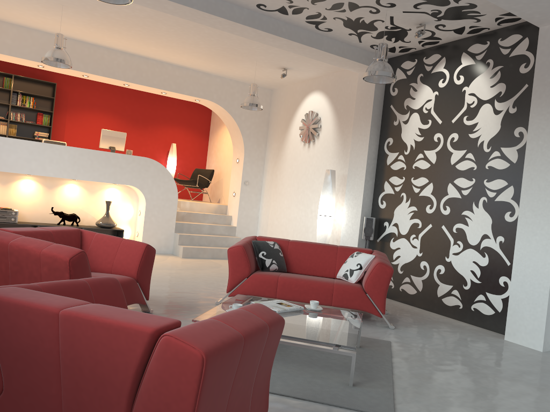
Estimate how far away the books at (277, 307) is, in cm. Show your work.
Endpoints: (251, 302), (303, 308)
True size: about 44.3 cm
Size in pixels = sqrt((303 - 251)^2 + (308 - 302)^2) = 52 px
Focal length: about 480 px
Distance from the camera = focal length * true size / size in pixels = 480 * 44.3 / 52 = 408.9 cm
